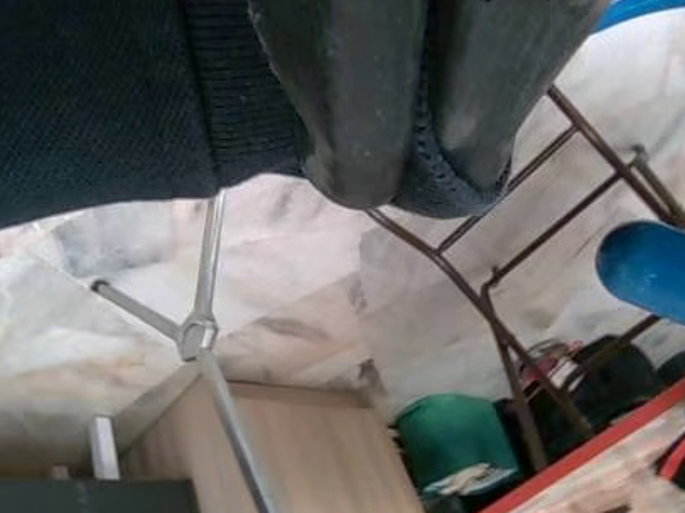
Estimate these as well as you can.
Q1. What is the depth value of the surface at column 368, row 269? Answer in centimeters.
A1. 135.7 cm.

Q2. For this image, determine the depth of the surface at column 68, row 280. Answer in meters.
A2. 1.067 m.

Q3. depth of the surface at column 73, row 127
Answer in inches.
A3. 4.3 in.

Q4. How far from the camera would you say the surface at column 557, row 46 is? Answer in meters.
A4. 0.063 m.

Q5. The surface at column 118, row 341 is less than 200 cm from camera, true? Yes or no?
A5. Yes.

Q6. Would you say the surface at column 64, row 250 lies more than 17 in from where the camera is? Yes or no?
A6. Yes.

